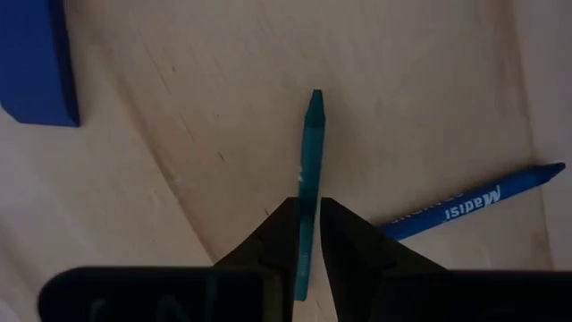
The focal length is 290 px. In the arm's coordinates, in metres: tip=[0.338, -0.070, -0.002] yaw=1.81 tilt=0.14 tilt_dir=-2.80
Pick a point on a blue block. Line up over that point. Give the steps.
Blue block: at (36, 63)
Spot straight below the gripper: (313, 205)
Error right in the image: about -0.092 m
Error up in the image: about 0.054 m
Image right, in the arm's axes = (cos(yaw), sin(yaw)) = (cos(1.81), sin(1.81)) = (-0.237, 0.972)
Image up, in the arm's axes = (-sin(yaw), cos(yaw)) = (-0.972, -0.237)
Move = error right * image right + error up * image up = -0.092 * (-0.237, 0.972) + 0.054 * (-0.972, -0.237) = (-0.031, -0.102) m
Goal = tip + move = (0.338, -0.070) + (-0.031, -0.102) = (0.307, -0.172) m
Distance to move = sqrt((-0.031)^2 + (-0.102)^2) = 0.107 m
Lined up already (within 0.02 m)? 0.107 >= 0.02, so no
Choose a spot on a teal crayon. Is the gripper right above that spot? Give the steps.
Teal crayon: at (310, 152)
Spot straight below the gripper: (313, 205)
Error right in the image: about -0.002 m
Error up in the image: about 0.023 m
Image right, in the arm's axes = (cos(yaw), sin(yaw)) = (cos(1.81), sin(1.81)) = (-0.237, 0.972)
Image up, in the arm's axes = (-sin(yaw), cos(yaw)) = (-0.972, -0.237)
Move = error right * image right + error up * image up = -0.002 * (-0.237, 0.972) + 0.023 * (-0.972, -0.237) = (-0.022, -0.007) m
Goal = tip + move = (0.338, -0.070) + (-0.022, -0.007) = (0.316, -0.077) m
Distance to move = sqrt((-0.022)^2 + (-0.007)^2) = 0.023 m
Lined up (within 0.02 m)? 0.023 >= 0.02, so no
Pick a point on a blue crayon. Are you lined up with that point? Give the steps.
Blue crayon: at (465, 207)
Spot straight below the gripper: (313, 205)
Error right in the image: about 0.059 m
Error up in the image: about 0.001 m
Image right, in the arm's axes = (cos(yaw), sin(yaw)) = (cos(1.81), sin(1.81)) = (-0.237, 0.972)
Image up, in the arm's axes = (-sin(yaw), cos(yaw)) = (-0.972, -0.237)
Move = error right * image right + error up * image up = 0.059 * (-0.237, 0.972) + 0.001 * (-0.972, -0.237) = (-0.015, 0.057) m
Goal = tip + move = (0.338, -0.070) + (-0.015, 0.057) = (0.323, -0.013) m
Distance to move = sqrt((-0.015)^2 + 0.057^2) = 0.059 m
Lined up (within 0.02 m)? 0.059 >= 0.02, so no
